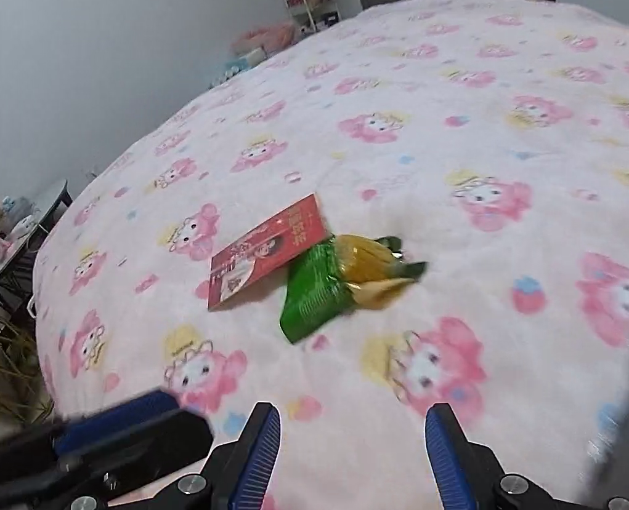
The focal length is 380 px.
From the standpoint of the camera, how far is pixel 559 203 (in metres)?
0.310

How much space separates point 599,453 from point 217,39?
246.8 cm

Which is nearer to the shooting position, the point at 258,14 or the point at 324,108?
the point at 324,108

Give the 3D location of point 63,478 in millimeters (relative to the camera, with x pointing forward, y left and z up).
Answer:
(74, 72, -57)

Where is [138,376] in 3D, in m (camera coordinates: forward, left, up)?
(0.320, 0.170, -0.108)

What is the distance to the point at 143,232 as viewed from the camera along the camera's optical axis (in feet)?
1.658

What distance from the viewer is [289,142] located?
0.535 metres

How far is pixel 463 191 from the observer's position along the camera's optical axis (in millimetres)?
363

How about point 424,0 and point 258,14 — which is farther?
point 258,14

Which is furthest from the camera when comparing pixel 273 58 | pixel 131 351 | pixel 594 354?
pixel 273 58

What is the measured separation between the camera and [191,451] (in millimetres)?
107

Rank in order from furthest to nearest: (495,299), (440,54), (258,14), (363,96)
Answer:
(258,14) → (440,54) → (363,96) → (495,299)

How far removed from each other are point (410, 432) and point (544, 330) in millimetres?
123

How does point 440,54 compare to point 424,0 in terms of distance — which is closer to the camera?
point 440,54

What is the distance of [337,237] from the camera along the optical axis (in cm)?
32.5

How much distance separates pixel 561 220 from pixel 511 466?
22.7 cm

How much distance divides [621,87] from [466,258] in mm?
485

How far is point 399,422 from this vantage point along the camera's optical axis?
0.230 metres

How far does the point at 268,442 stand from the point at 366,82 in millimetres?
653

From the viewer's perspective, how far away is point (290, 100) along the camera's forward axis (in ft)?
2.175

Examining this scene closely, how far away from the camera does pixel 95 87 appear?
168.2cm

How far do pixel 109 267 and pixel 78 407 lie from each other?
20.4cm

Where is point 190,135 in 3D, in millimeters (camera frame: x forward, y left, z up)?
(714, 252, 247)
